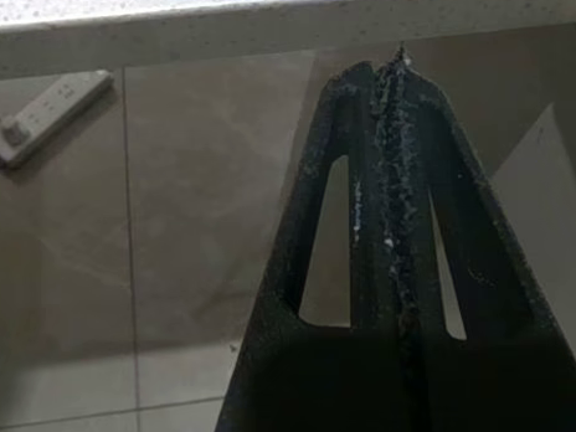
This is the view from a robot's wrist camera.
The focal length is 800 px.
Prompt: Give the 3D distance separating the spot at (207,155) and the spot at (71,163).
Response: 0.22 m.

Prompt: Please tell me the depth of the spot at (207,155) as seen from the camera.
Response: 1.29 m.

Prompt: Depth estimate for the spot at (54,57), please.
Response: 0.35 m.

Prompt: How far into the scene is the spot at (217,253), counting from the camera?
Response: 1.23 m.

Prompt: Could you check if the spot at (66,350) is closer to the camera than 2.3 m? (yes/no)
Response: Yes.

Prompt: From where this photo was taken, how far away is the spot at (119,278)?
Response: 1.21 m.

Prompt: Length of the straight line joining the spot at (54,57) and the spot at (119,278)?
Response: 0.89 m.

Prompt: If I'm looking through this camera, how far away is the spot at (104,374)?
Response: 1.16 m.

